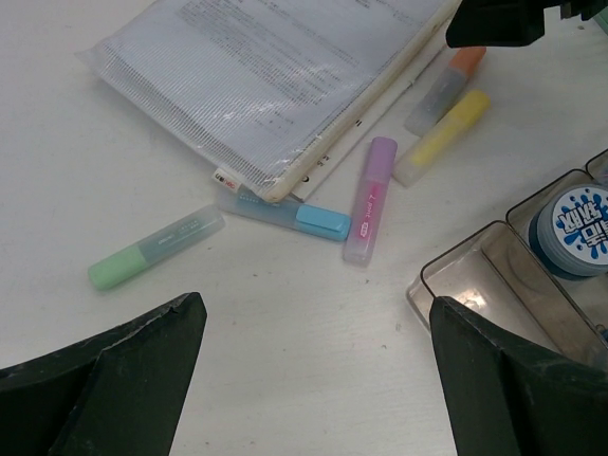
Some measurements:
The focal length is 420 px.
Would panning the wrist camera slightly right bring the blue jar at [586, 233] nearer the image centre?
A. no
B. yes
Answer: B
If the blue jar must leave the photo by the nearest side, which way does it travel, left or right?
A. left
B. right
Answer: B
